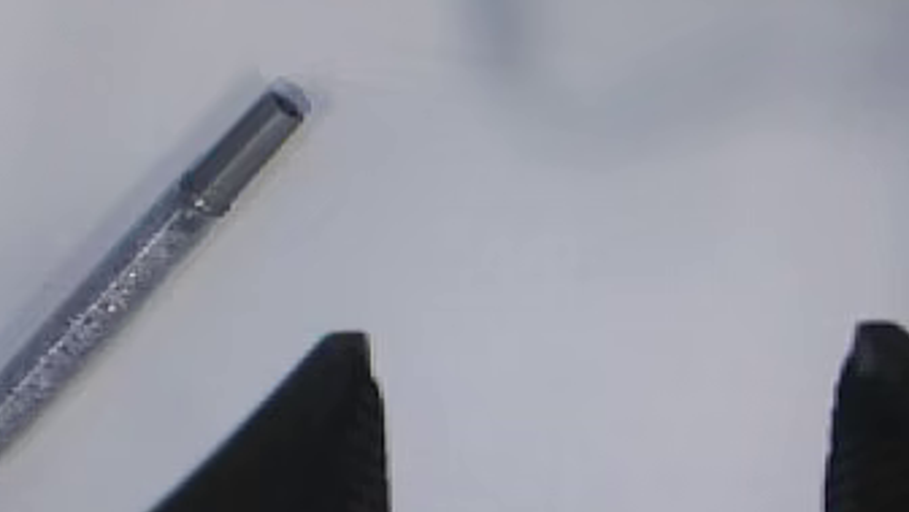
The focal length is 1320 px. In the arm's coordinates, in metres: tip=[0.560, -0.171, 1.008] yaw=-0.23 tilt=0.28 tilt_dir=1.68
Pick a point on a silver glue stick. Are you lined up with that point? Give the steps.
Silver glue stick: at (123, 280)
Spot straight below the gripper: (666, 51)
Gap right in the image ≈ -0.136 m
Gap up in the image ≈ -0.056 m
Image right, in the arm's axes = (cos(yaw), sin(yaw)) = (cos(-0.23), sin(-0.23)) = (0.974, -0.228)
Image up, in the arm's axes = (-sin(yaw), cos(yaw)) = (0.228, 0.974)
Move = gap right × image right + gap up × image up = -0.136 × (0.974, -0.228) + (-0.056) × (0.228, 0.974) = (-0.145, -0.024) m
Target = tip + move = (0.560, -0.171) + (-0.145, -0.024) = (0.415, -0.195) m
Distance to move = √((-0.145)² + (-0.024)²) = 0.147 m
Lined up (within 0.02 m)? 0.147 ≥ 0.02, so no
